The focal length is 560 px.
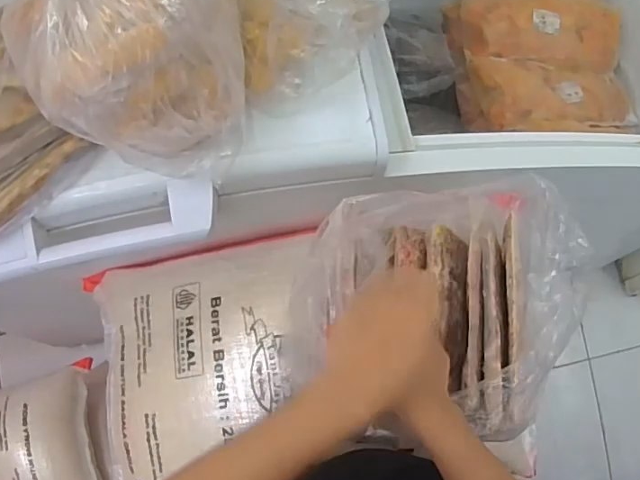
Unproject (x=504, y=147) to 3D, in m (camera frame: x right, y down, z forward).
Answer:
(0.232, -0.125, 0.679)

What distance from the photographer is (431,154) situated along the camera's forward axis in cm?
64.6

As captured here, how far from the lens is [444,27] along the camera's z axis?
1176mm

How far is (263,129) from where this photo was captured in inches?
22.48

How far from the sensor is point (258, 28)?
52.0cm

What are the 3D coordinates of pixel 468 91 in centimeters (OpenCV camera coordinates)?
(29.6, -31.4, 108.7)

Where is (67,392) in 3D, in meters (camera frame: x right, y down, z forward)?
(-0.488, 0.267, 0.950)

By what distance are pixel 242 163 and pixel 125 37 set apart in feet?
0.627

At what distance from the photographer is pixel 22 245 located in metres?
0.546

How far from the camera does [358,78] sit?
23.64 inches

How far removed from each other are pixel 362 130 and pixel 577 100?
68.0 centimetres

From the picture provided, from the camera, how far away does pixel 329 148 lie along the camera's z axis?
56.2 centimetres

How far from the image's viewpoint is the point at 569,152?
701 mm

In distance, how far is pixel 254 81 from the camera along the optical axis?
554mm
